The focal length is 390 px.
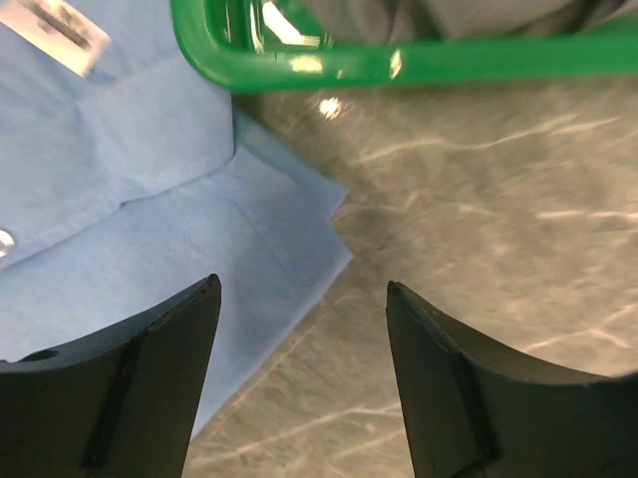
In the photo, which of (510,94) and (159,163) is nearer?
(159,163)

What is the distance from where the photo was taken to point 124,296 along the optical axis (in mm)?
167

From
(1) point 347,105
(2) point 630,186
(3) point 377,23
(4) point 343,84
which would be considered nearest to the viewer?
(4) point 343,84

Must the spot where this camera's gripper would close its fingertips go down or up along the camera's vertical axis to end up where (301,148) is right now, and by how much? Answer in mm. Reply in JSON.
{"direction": "up", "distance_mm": 61}

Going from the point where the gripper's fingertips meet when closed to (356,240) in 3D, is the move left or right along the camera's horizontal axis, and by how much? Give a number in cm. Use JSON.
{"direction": "right", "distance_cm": 2.6}

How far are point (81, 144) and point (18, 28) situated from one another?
0.138ft

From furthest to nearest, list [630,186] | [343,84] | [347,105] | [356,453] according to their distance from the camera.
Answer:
[356,453] > [630,186] > [347,105] > [343,84]

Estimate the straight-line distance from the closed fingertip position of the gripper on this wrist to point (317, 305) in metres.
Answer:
0.060

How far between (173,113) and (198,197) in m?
0.036

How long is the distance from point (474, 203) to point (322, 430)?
0.517ft

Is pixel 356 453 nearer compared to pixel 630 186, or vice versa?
pixel 630 186

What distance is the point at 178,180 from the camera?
16.2 centimetres

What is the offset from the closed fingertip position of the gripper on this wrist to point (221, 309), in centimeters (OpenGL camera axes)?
(-3.7, -1.3, -2.6)

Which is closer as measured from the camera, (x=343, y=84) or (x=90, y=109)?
(x=343, y=84)

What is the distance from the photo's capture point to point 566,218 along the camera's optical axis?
20.3 cm

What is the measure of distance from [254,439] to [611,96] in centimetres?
26.4

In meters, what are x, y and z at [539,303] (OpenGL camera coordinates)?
(0.125, -0.035, -0.218)

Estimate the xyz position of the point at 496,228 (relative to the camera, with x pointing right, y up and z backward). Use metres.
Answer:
(0.093, 0.007, -0.202)

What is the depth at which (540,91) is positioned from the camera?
182 mm

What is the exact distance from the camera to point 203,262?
171 mm

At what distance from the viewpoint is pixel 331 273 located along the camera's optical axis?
192 millimetres

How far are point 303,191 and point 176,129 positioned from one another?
2.39 inches

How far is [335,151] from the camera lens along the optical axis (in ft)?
0.604

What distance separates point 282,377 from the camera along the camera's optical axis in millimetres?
220

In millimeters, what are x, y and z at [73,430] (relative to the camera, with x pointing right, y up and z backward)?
(-40, -31, -63)

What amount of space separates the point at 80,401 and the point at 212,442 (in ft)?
0.630

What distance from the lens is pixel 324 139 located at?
182mm
